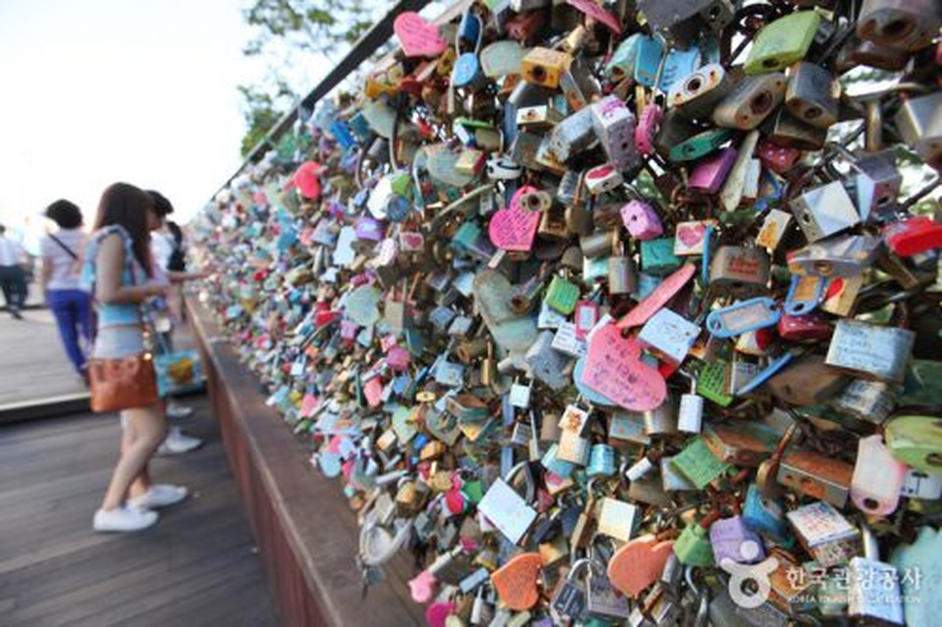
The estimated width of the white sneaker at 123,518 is 0.09 m.
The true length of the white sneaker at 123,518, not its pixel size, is 0.24 m.
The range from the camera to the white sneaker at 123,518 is 2.02 m.
